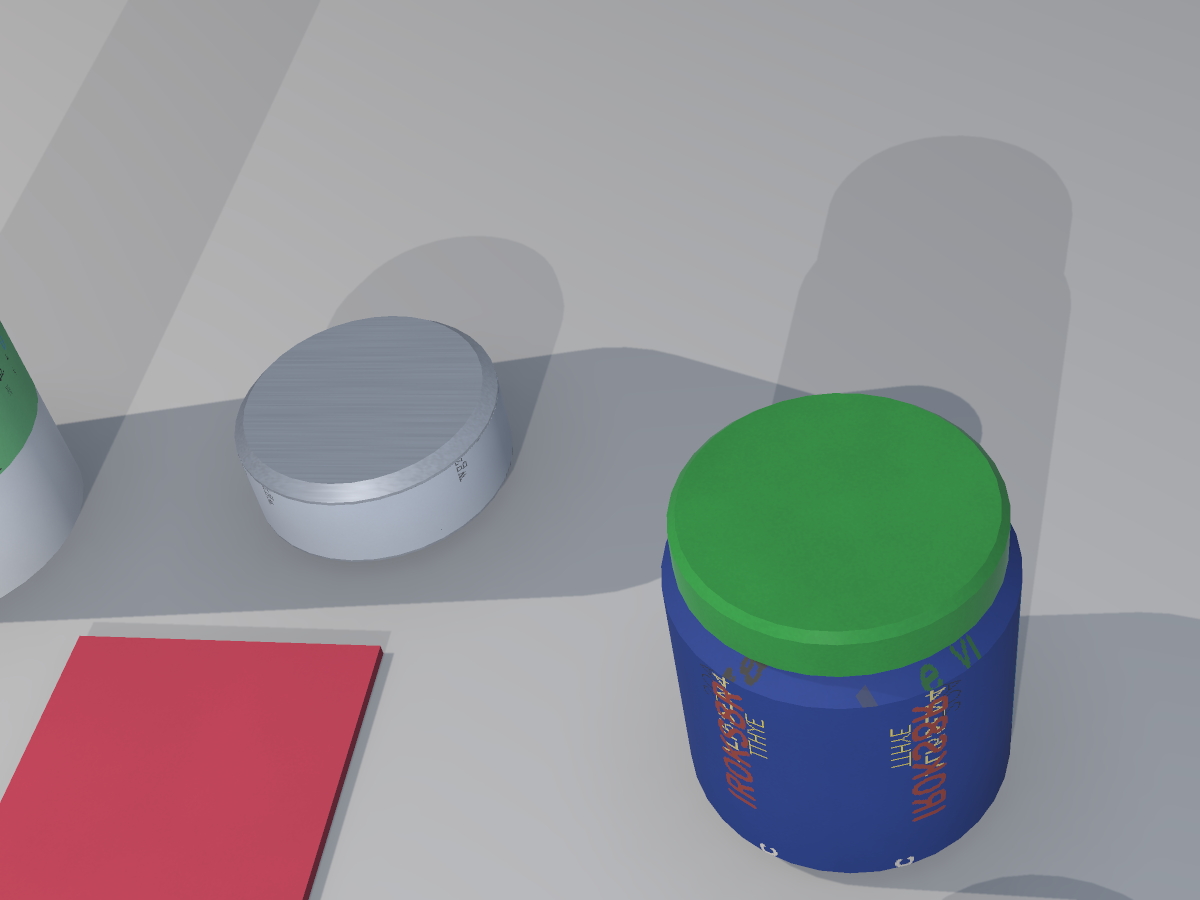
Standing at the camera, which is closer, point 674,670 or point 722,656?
point 722,656

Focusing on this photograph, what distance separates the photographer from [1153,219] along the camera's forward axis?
1.817 ft

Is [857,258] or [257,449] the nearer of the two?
[257,449]

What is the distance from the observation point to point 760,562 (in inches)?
13.51

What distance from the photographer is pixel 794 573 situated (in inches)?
13.36

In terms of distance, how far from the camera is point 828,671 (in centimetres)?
33.4

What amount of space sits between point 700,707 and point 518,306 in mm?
236

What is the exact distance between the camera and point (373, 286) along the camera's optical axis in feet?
1.938

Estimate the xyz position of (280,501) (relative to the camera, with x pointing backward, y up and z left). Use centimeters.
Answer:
(-47.6, -1.6, 9.7)

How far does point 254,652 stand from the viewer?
466 millimetres

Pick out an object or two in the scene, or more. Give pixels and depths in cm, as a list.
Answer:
- jar [845, 628]: 32.7 cm

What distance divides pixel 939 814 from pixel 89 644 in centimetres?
26.0

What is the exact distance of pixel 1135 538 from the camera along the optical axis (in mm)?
454

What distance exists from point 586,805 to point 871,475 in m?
0.125

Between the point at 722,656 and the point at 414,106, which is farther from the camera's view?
the point at 414,106

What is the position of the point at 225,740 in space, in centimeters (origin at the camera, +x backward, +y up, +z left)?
(-44.4, -8.2, 10.6)

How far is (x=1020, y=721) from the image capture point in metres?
0.415

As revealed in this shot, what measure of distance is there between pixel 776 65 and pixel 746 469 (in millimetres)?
342
